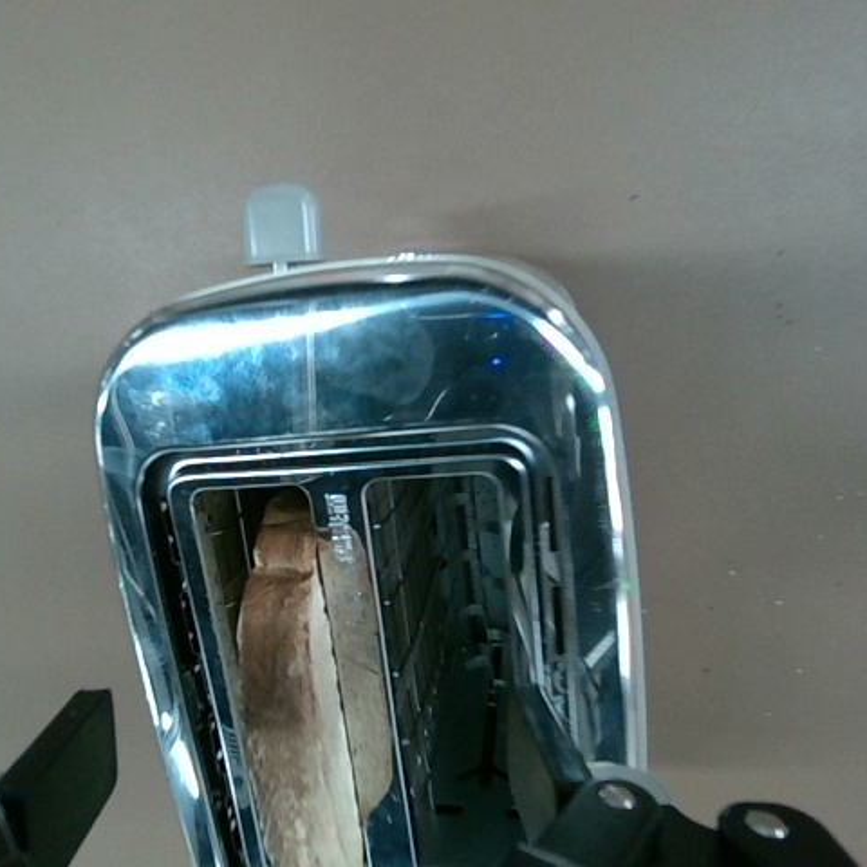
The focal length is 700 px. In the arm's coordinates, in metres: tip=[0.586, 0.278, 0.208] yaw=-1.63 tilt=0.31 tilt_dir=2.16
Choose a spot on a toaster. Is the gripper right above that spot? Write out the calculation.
Toaster: at (371, 362)
Spot straight below the gripper: (319, 694)
Gap right in the image: about 0.007 m
Gap up in the image: about 0.075 m
Image right, in the arm's axes = (cos(yaw), sin(yaw)) = (cos(-1.63), sin(-1.63)) = (-0.059, -0.998)
Image up, in the arm's axes = (-sin(yaw), cos(yaw)) = (0.998, -0.059)
Move = gap right * image right + gap up * image up = 0.007 * (-0.059, -0.998) + 0.075 * (0.998, -0.059) = (0.074, -0.011) m
Goal = tip + move = (0.586, 0.278) + (0.074, -0.011) = (0.660, 0.267) m
Distance to move = sqrt(0.074^2 + (-0.011)^2) = 0.075 m
Lined up (within 0.02 m)? 0.075 >= 0.02, so no
